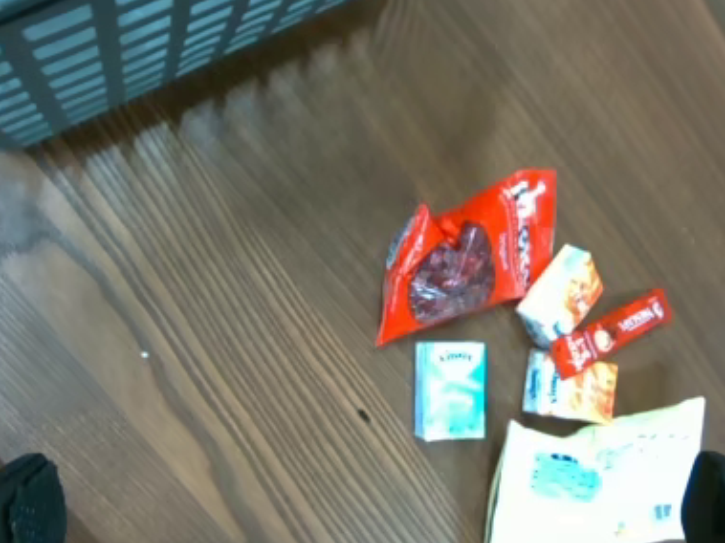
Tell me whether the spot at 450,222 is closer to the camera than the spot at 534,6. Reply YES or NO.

YES

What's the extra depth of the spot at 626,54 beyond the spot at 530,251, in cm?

7.9

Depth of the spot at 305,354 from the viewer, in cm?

47.0

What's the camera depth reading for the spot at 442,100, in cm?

51.6

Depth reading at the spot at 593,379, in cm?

50.6

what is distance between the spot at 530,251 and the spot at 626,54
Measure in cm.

23.3

